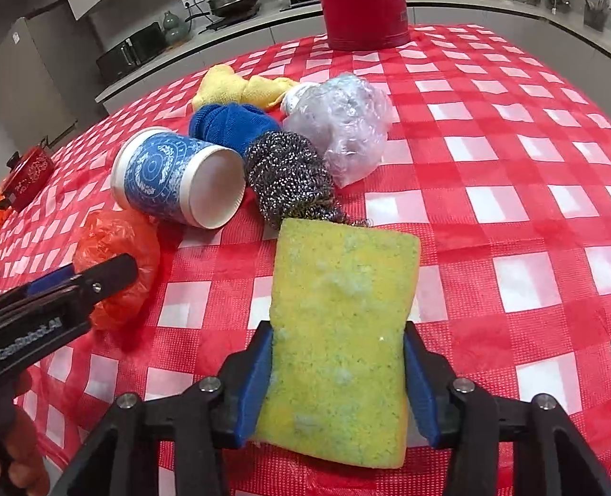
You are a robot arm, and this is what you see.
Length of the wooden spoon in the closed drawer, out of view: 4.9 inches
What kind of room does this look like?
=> A kitchen
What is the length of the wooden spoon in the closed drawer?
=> 4.9 inches
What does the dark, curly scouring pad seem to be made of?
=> It seems to be made of thin, coiled metal strands.
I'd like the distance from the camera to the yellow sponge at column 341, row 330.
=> 10.5 cm
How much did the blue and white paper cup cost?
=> Can't tell from the photo
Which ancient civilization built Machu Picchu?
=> The Inca
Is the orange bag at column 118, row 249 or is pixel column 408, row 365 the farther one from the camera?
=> the orange bag at column 118, row 249
